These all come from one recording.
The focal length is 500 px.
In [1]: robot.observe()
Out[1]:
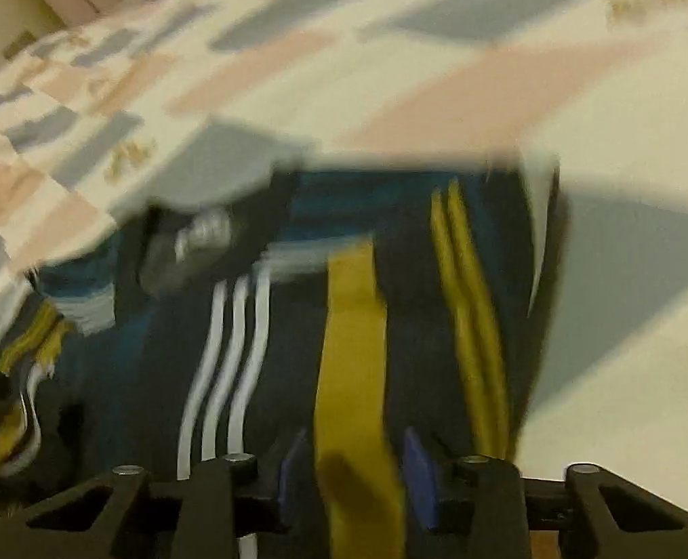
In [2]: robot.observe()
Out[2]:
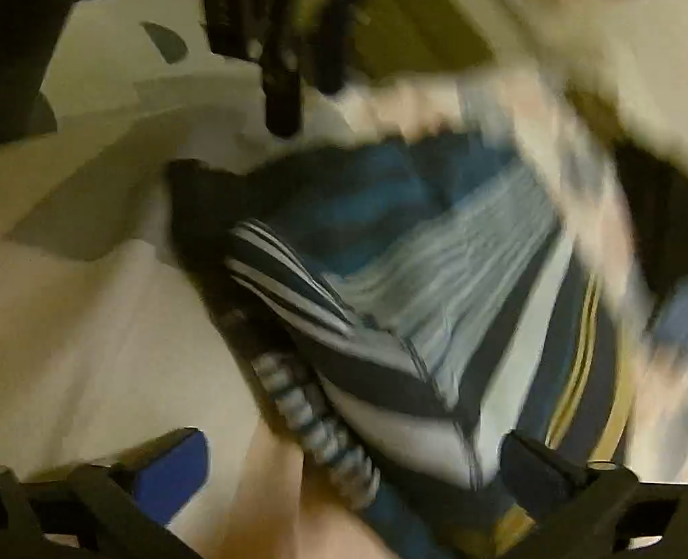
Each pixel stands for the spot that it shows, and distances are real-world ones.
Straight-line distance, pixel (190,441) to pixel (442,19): 1.694 m.
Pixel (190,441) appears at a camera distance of 0.110 m.
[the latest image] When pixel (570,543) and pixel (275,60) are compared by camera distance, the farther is pixel (275,60).
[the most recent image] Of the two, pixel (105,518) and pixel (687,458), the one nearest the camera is pixel (105,518).
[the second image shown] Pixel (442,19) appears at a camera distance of 1.505 m.
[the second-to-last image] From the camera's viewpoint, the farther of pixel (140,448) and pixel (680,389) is pixel (140,448).
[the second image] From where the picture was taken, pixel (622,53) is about 1.287 m away.
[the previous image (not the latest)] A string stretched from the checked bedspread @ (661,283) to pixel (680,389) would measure 0.043 m.
